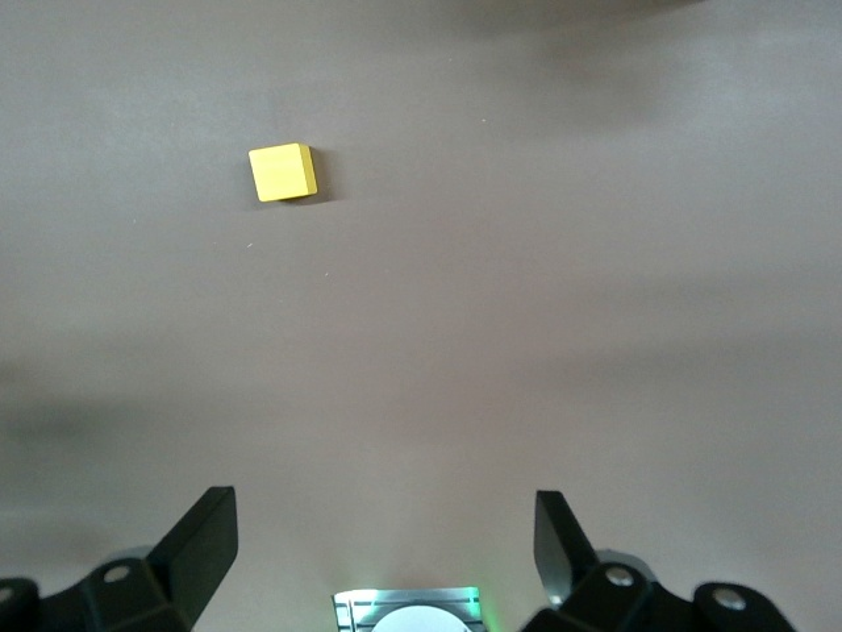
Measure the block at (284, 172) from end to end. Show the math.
Physical span: about 5.9 cm
Edge pixels: (253, 178), (313, 167)
Apparent span = sqrt((313 - 253)^2 + (178 - 167)^2) = 61 px
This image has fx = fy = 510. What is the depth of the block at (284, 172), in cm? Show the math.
Distance = focal length * physical span / apparent span = 510 * 5.9 / 61 = 49.3 cm
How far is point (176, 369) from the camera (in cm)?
60.8
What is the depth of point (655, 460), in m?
0.62
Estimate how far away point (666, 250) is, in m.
0.55
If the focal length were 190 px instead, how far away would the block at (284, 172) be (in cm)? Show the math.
Distance = focal length * physical span / apparent span = 190 * 5.9 / 61 = 18.4 cm
